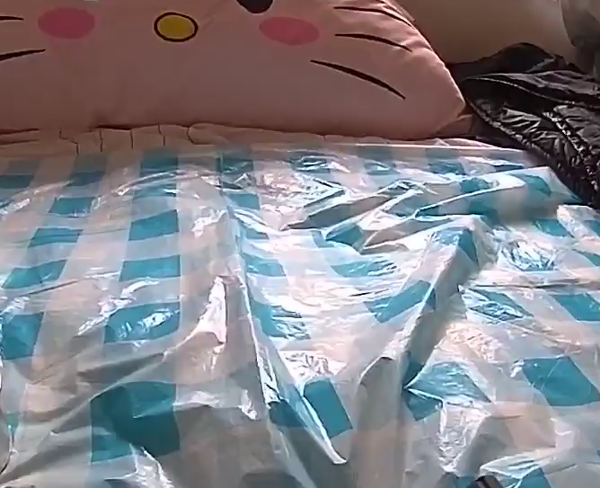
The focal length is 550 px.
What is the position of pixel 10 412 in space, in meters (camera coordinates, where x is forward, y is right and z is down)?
(0.314, -0.189, 0.106)

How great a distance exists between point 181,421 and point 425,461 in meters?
0.142

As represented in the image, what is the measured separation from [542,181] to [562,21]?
743 millimetres

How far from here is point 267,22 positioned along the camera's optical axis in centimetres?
91.5

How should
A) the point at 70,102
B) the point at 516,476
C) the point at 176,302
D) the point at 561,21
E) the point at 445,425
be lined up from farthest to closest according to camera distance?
the point at 561,21 > the point at 70,102 > the point at 176,302 > the point at 445,425 > the point at 516,476

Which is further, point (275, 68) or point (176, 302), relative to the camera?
point (275, 68)

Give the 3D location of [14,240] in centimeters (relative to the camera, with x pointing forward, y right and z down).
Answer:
(56.0, -31.5, -1.2)

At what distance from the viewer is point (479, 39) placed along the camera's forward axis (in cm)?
121.3

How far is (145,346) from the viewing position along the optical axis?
36.3cm

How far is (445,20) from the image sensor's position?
3.907ft

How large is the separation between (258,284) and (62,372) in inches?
7.51

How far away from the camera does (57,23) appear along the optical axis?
2.789 feet

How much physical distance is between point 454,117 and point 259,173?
425 mm

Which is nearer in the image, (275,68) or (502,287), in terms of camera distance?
(502,287)

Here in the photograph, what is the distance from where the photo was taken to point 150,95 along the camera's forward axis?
908 millimetres

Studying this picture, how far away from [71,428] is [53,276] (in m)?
0.206

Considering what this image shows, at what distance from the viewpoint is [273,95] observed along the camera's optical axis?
0.925m

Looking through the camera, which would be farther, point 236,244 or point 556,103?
point 556,103

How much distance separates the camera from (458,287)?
0.492 meters

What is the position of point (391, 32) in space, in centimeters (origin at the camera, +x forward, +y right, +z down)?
(97.9, 17.6, -39.9)

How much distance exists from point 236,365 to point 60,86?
74.3 cm

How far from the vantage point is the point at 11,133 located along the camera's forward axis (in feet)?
2.912

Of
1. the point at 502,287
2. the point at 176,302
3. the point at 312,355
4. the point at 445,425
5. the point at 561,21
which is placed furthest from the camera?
the point at 561,21
